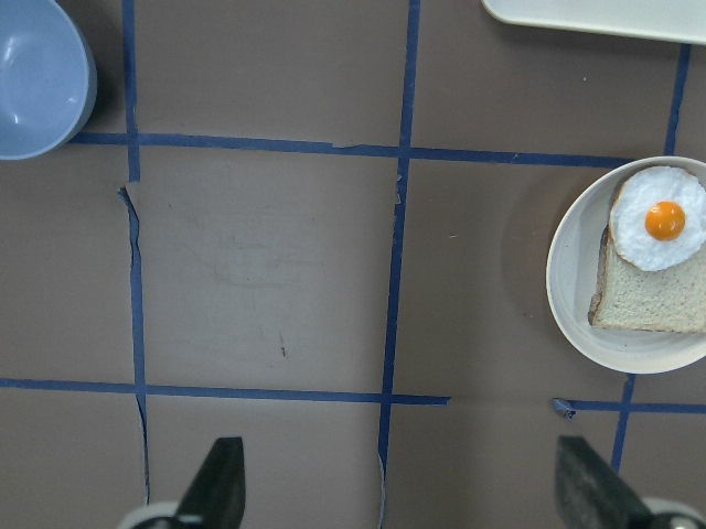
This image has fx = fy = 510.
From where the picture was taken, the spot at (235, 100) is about 17.8 inches away.
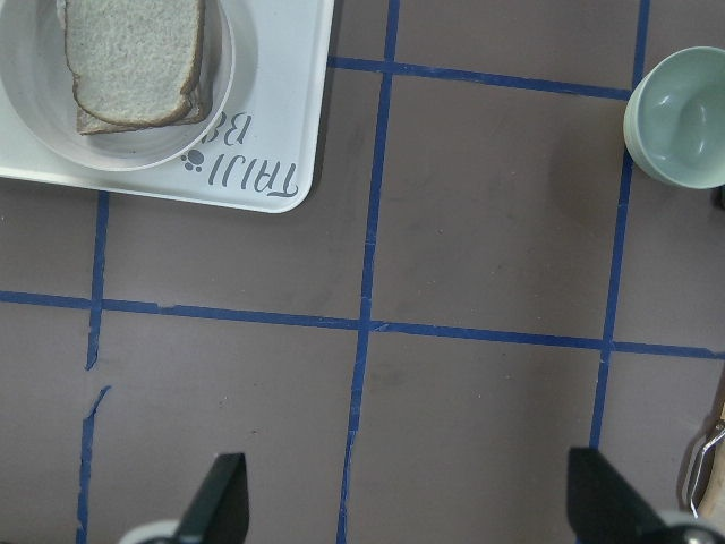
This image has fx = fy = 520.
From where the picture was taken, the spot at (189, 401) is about 19.3 inches away.
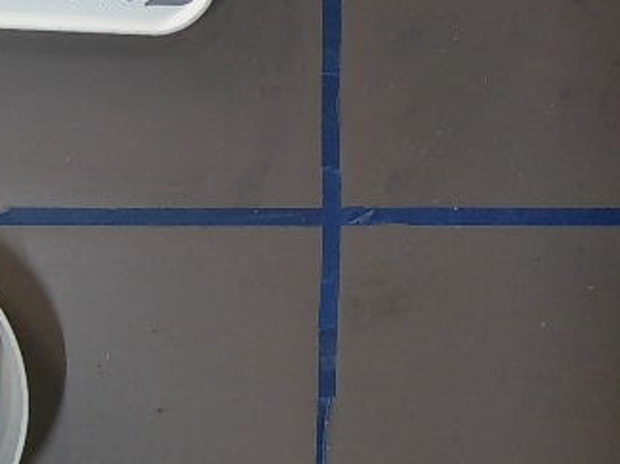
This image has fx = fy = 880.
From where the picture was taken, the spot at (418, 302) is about 19.5 inches away.
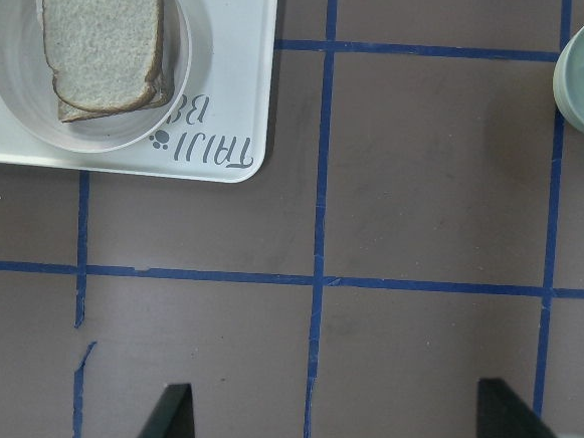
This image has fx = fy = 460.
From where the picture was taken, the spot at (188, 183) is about 19.0 inches away.
